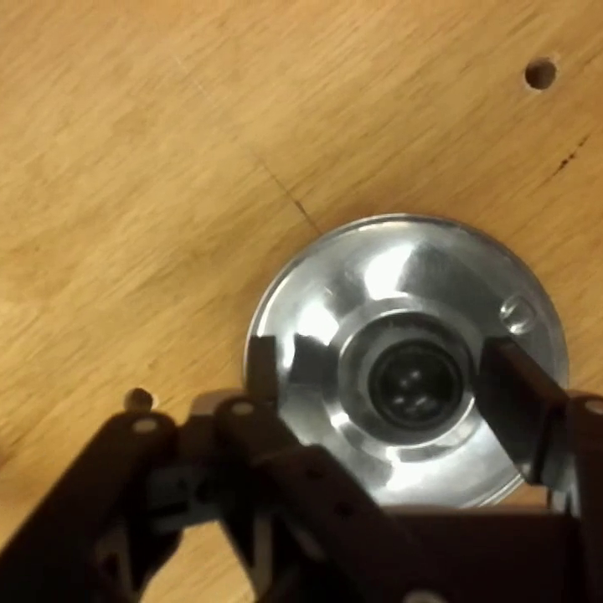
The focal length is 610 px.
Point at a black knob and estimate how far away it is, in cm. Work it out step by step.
Location: (417, 383)
Edge pixels: (394, 424), (433, 346)
Apparent span = √((433 - 394)² + (424 - 346)²) = 87 px
Physical span ≈ 2.5 cm
Depth = focal length × physical span / apparent span = 610 × 2.5 / 87 = 17.5 cm
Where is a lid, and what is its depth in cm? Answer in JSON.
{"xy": [398, 264], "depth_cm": 17.9}
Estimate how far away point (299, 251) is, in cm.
18.8
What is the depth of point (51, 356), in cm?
20.0
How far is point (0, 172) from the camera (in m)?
0.197
